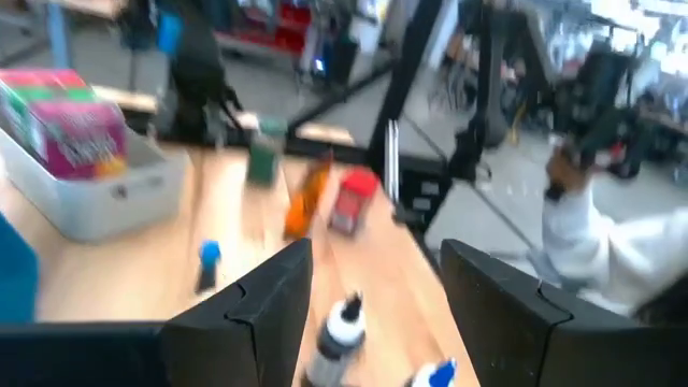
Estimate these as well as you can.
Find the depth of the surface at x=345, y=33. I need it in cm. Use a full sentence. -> From the viewpoint of this photo, the surface at x=345, y=33 is 374.0 cm away.
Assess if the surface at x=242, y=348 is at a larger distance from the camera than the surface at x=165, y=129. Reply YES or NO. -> NO
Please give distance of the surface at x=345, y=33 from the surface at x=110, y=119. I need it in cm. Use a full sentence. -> The segment joining the surface at x=345, y=33 and the surface at x=110, y=119 has a length of 376.9 cm.
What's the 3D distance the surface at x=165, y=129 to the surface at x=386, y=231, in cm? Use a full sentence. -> The estimated distance from the surface at x=386, y=231 to the surface at x=165, y=129 is 41.0 cm.
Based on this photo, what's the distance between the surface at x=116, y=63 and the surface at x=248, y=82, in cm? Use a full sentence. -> From the surface at x=116, y=63 to the surface at x=248, y=82 it is 119.2 cm.
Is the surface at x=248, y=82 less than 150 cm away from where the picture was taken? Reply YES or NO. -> NO
